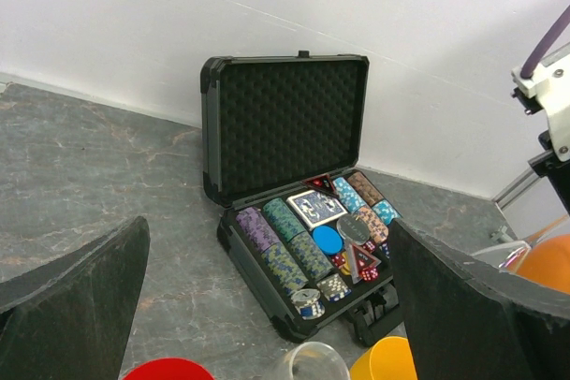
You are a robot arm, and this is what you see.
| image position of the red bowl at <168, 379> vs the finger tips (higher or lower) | lower |
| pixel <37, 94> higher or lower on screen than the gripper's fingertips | higher |
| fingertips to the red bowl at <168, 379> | 24.2 cm |
